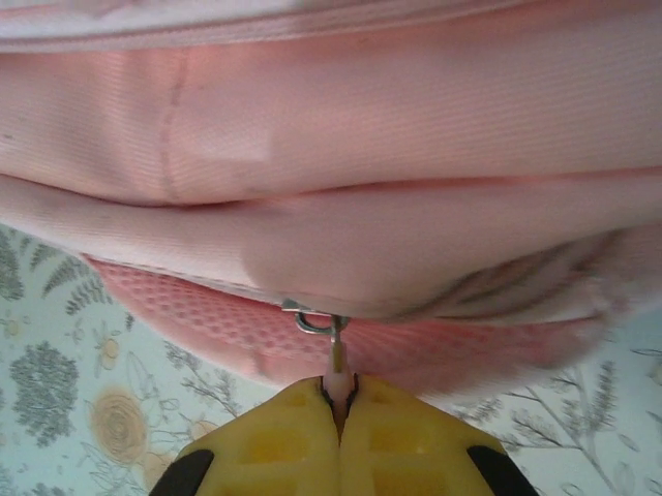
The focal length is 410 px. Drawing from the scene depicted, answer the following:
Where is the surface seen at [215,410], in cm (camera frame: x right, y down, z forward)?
(-5.8, 7.9, 19.6)

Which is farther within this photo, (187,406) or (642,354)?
(187,406)

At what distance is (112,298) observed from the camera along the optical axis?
0.217 metres

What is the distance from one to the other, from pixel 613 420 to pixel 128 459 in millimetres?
229

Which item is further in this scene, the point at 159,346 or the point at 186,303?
the point at 159,346

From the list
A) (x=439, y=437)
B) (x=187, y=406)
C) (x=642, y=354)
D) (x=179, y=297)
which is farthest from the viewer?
(x=187, y=406)

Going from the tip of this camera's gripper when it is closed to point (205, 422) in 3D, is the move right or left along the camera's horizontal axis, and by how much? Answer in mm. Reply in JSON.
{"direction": "left", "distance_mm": 65}

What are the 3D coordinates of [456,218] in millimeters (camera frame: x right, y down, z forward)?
(24, -6, 81)

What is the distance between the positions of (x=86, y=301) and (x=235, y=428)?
0.197 meters

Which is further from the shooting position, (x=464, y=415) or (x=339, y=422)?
(x=464, y=415)

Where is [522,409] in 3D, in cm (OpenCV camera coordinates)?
(7.0, 6.0, 14.9)

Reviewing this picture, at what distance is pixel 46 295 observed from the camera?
23.5cm

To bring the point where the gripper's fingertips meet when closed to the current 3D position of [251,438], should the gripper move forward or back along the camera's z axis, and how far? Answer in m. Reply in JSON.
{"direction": "back", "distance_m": 0.026}

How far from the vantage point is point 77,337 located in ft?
0.745

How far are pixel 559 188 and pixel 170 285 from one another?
9.9 cm

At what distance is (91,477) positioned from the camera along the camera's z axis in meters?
0.225

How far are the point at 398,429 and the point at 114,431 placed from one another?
209 millimetres

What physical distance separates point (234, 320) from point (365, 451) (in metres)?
0.062

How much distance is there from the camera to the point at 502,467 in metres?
0.057

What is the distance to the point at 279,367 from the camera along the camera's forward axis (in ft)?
0.367

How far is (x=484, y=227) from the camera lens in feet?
0.262

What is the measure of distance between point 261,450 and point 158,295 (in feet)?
0.202

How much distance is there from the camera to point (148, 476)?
0.211 metres

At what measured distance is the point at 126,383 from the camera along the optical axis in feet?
0.705

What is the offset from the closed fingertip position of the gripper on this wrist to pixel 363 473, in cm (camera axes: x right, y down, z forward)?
(0.3, -0.4, -3.7)

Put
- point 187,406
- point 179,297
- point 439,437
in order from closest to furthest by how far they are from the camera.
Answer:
point 439,437 → point 179,297 → point 187,406

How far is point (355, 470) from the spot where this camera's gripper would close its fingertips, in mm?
37
